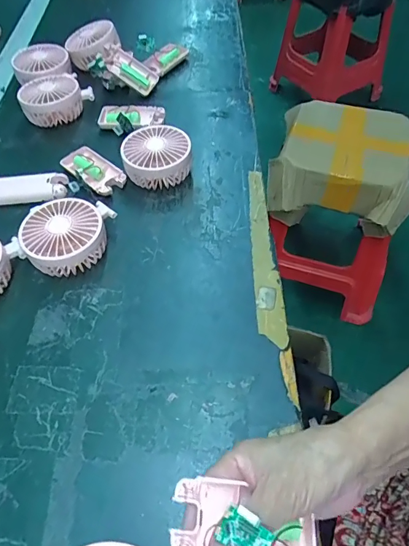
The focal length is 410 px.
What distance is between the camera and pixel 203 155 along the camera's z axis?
1.866 feet

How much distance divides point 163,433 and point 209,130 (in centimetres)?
43.0

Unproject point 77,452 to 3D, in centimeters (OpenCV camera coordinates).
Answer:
(-10.6, 14.9, 34.4)

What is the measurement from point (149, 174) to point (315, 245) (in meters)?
1.211

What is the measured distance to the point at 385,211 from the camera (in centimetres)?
91.8

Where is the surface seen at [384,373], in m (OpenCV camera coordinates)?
(0.532, 0.297, 1.223)

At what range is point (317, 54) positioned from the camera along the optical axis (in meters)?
1.946

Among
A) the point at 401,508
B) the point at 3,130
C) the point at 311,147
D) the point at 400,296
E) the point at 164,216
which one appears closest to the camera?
the point at 401,508

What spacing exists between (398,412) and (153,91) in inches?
23.22

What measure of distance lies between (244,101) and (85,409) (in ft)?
1.666

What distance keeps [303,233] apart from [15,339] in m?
1.276

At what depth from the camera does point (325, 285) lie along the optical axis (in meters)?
1.186

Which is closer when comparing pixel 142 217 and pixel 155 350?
pixel 155 350

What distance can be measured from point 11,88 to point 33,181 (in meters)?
0.267

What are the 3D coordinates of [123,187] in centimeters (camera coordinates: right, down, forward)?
(-10.6, -11.1, 53.5)

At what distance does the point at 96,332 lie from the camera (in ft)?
1.344

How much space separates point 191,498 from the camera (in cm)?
25.9

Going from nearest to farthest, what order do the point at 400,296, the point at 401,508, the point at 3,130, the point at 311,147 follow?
the point at 401,508
the point at 3,130
the point at 311,147
the point at 400,296

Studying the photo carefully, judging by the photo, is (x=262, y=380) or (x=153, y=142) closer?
(x=262, y=380)

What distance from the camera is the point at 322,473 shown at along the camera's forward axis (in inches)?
9.85

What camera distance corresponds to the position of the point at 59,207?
18.18 inches

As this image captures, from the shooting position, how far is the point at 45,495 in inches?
12.79

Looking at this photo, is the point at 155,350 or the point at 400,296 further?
the point at 400,296
